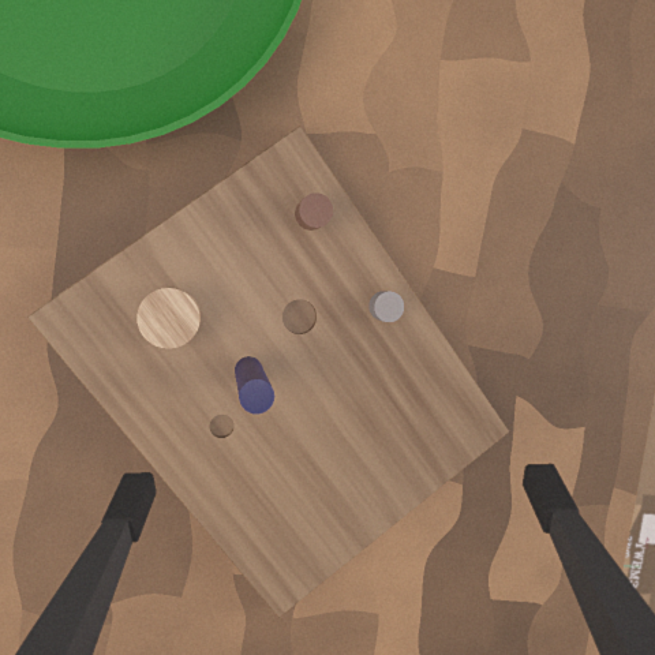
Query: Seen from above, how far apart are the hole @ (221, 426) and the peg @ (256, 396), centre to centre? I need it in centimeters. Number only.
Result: 2.4
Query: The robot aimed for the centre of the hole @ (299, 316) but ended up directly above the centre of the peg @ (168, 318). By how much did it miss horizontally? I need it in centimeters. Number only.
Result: 4.8
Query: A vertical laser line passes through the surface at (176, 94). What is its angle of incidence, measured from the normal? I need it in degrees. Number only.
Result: 35
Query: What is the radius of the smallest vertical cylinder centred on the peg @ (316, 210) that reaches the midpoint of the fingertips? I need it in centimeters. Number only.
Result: 7.5
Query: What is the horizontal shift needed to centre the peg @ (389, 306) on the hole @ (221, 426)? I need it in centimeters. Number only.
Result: 7.8
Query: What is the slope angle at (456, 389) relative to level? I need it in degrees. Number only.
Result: 0
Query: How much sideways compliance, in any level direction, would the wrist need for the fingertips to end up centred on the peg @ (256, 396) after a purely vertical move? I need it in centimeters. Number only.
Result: 2.4
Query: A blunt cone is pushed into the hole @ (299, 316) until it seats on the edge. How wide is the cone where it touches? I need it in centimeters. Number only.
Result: 1.4
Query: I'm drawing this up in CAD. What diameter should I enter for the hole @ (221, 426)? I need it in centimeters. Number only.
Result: 0.9
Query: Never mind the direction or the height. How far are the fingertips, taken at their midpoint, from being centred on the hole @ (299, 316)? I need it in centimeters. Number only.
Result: 3.5
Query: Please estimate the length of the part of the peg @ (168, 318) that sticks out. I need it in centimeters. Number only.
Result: 1.2
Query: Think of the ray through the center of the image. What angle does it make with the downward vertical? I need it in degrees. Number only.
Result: 11
